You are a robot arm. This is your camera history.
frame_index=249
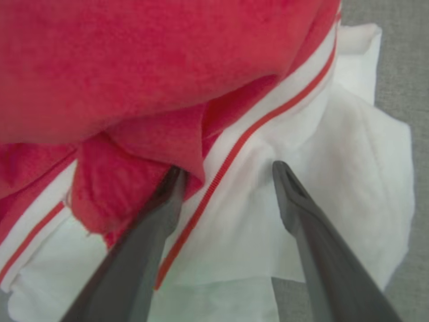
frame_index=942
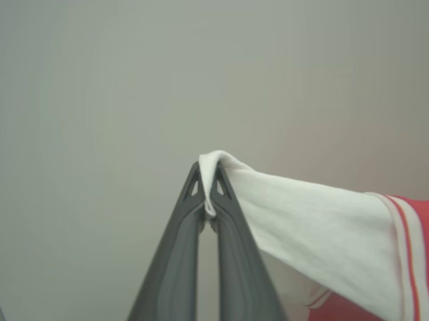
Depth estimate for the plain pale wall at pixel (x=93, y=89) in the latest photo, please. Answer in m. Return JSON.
{"estimate_m": 0.246}

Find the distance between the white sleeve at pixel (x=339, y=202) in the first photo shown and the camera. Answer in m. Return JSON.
{"estimate_m": 0.088}

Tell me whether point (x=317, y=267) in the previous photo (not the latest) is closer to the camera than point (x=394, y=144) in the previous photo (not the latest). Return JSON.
{"estimate": true}

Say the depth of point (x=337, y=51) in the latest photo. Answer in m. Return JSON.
{"estimate_m": 0.241}

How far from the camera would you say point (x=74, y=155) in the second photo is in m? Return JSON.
{"estimate_m": 0.268}

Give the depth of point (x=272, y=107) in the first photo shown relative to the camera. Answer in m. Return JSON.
{"estimate_m": 0.091}

